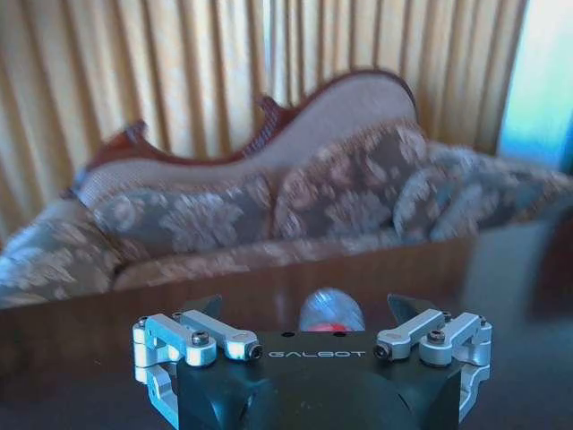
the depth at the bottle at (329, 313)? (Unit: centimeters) About 36.8 cm.
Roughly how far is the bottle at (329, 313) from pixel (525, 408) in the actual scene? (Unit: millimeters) About 188 mm.
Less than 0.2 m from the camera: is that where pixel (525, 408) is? No.
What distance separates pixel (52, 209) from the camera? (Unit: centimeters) About 139.8 cm.
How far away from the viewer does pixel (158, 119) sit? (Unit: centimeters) About 198.8 cm.
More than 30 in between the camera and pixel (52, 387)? No.
